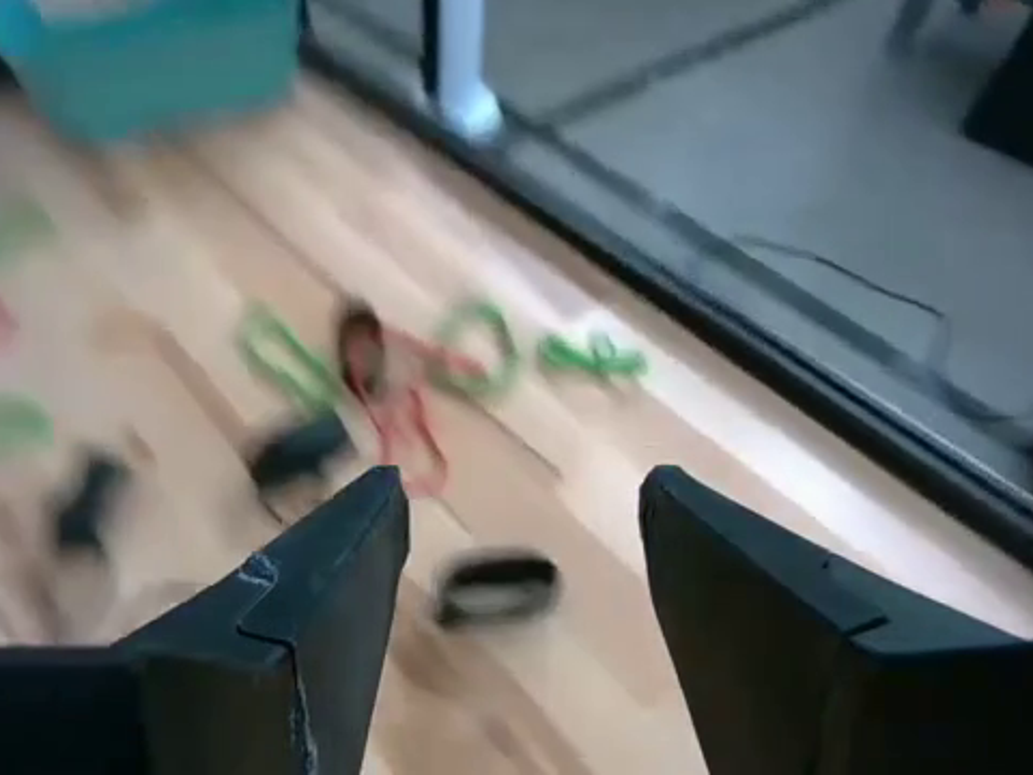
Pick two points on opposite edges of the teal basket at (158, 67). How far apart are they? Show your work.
Physical span ≈ 18.3 cm
Opposite edges: (13, 71), (295, 71)
Apparent span = 295 - 13 = 282 px
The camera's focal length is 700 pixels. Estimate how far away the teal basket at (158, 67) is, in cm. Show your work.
Distance from the camera = focal length × physical span / apparent span = 700 × 18.3 / 282 = 45.4 cm
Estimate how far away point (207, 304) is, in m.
0.401
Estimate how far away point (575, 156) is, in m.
1.907
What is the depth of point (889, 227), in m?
1.787
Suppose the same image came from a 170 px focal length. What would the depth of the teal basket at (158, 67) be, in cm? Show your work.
Distance from the camera = focal length × physical span / apparent span = 170 × 18.3 / 282 = 11.0 cm
